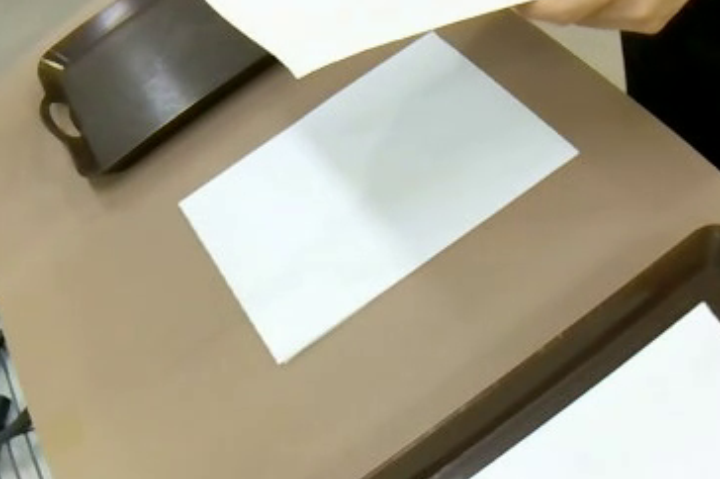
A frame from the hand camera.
Would shoving the white paper near (687, 462) rightward bring it closer to the middle of the picture? no
To get the white paper near (687, 462) out of the picture by the longest sideways route, do I slide it left or right? left
